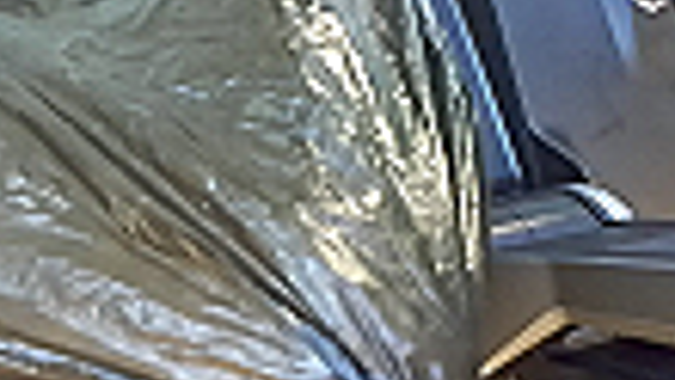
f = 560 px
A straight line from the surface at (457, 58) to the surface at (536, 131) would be 10.8 centimeters long.
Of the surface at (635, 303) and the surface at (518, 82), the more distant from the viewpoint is the surface at (518, 82).
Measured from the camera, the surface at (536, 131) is 53.0 centimeters away.
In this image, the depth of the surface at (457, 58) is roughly 56.6 centimeters.
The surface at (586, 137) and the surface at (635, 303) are 31.9 centimeters apart.
